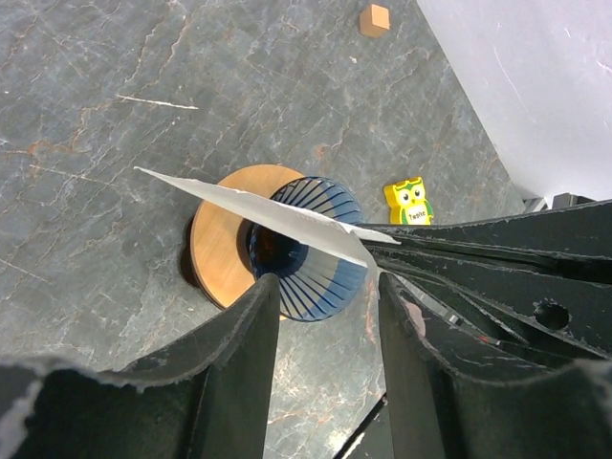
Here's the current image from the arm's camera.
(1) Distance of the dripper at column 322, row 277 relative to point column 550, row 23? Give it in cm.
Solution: About 43.9 cm.
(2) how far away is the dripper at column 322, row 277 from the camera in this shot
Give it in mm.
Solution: About 308 mm.
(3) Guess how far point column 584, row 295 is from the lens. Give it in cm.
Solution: Around 10.9 cm.
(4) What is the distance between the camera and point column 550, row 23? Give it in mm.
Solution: Point column 550, row 23 sits about 481 mm away.
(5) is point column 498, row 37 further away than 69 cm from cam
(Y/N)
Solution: N
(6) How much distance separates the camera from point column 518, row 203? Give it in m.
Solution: Looks like 0.613 m.
